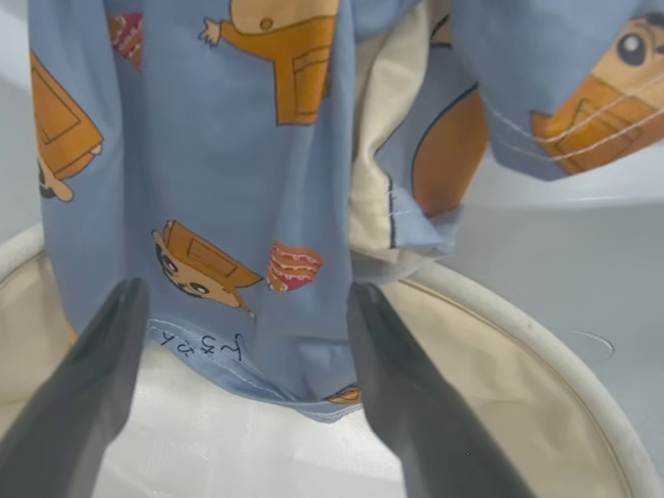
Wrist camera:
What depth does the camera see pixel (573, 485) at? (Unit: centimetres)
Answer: 18.8 centimetres
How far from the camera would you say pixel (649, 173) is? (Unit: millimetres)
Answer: 184 millimetres
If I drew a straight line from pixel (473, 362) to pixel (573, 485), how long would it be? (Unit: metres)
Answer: 0.053 metres
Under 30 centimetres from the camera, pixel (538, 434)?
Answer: yes
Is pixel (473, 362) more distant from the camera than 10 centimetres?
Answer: yes
